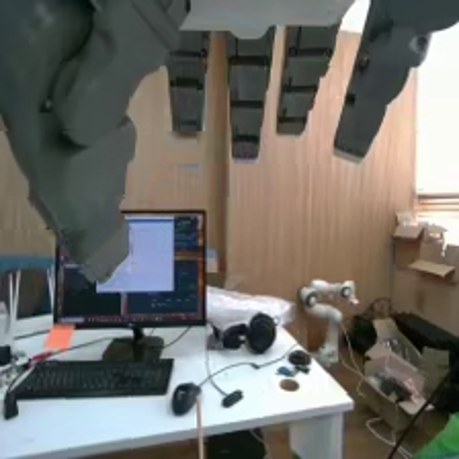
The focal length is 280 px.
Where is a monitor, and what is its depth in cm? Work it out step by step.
Location: (160, 281)
Opposite edges: (56, 285), (203, 285)
Size in pixels = 203 − 56 = 147 px
Actual size ≈ 52.2 cm
Distance = focal length × actual size ÷ size in pixels = 280 × 52.2 ÷ 147 = 99.4 cm
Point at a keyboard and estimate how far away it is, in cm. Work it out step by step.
Location: (46, 380)
Opposite edges: (23, 380), (168, 377)
Size in pixels = √((168 − 23)² + (380 − 377)²) = 145 px
Actual size ≈ 43.2 cm
Distance = focal length × actual size ÷ size in pixels = 280 × 43.2 ÷ 145 = 83.4 cm
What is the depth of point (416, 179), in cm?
310.6
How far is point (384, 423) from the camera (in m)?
1.976
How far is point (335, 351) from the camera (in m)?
2.599
